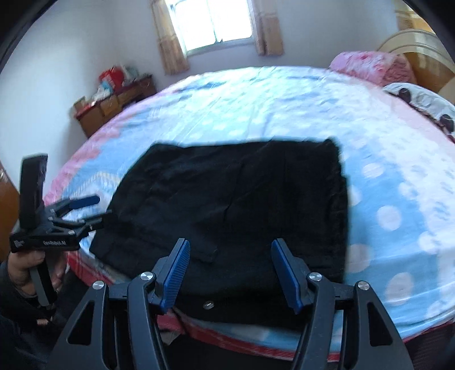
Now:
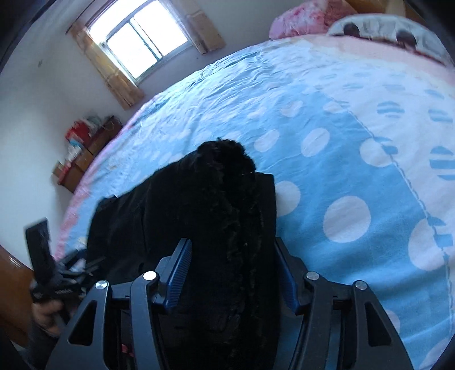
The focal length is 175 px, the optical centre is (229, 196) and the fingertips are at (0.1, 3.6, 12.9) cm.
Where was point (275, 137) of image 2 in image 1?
[345, 156]
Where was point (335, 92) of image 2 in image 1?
[387, 145]
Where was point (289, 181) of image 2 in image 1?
[355, 186]
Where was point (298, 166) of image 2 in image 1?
[361, 180]
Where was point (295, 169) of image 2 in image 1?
[359, 180]
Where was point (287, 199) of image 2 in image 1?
[355, 196]
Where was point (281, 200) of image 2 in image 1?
[352, 196]
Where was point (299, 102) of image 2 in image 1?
[362, 140]
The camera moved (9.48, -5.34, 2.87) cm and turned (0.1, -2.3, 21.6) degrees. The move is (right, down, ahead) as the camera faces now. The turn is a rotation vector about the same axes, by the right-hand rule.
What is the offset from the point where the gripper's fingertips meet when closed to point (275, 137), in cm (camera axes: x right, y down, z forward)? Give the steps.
Match in image 1: (345, 156)
Lens distortion: too large to triangulate
Estimated depth ≈ 16.8 cm
Right of the camera ≈ 4.8 cm
Down from the camera ≈ -6.1 cm
From the fingertips = (right, down, depth) − fingertips = (4.8, -6.1, 16.8) − (0.1, 3.6, 12.9) = (4.7, -9.7, 3.9) cm
Would the fingertips close on that exact spot? no
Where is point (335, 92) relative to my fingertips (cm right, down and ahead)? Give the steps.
Match in image 1: (387, 145)
Lens distortion: too large to triangulate
Estimated depth ≈ 15.4 cm
Right of the camera ≈ 12.8 cm
Down from the camera ≈ -12.5 cm
From the fingertips = (right, down, depth) − fingertips = (12.8, -12.5, 15.4) − (0.1, 3.6, 12.9) = (12.7, -16.1, 2.5) cm
Would the fingertips close on that exact spot? no
